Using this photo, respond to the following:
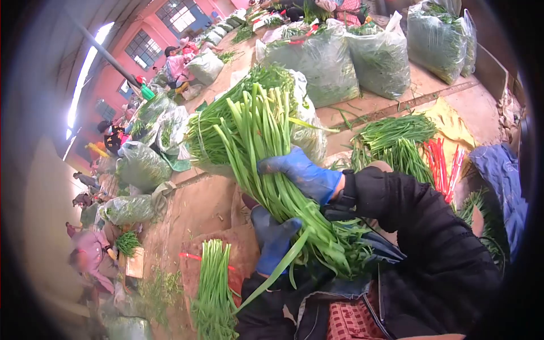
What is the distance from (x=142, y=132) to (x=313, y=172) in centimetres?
264.4

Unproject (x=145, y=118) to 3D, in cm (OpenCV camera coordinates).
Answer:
(-187.0, -63.8, 213.8)

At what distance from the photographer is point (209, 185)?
1.335 m

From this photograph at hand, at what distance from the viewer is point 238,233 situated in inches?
23.47

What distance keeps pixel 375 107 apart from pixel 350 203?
3.444 feet

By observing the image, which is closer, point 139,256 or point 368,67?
point 368,67

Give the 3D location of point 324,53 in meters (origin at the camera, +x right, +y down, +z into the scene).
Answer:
(0.368, -0.686, 0.926)

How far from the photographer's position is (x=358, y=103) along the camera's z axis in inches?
41.50

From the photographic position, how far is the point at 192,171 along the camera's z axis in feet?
4.918

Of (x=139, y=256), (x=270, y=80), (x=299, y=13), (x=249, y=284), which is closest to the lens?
(x=249, y=284)

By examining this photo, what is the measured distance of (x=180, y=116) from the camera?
186.5 centimetres

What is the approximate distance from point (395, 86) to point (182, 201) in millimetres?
1906

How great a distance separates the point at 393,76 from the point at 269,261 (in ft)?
3.981

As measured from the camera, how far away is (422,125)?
707mm

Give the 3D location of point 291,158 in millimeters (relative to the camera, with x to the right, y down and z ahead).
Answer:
(39, -2, 281)

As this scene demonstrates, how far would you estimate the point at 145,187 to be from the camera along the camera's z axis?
1376mm

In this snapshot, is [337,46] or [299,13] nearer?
[337,46]

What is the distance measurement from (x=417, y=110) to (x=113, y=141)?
3265 mm

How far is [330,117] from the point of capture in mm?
1102

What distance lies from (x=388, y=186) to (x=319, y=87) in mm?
972

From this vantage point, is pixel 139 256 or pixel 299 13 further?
pixel 299 13

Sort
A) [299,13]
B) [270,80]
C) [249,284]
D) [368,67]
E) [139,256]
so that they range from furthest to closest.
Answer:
[299,13] → [139,256] → [368,67] → [270,80] → [249,284]

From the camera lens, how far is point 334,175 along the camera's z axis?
0.268 metres
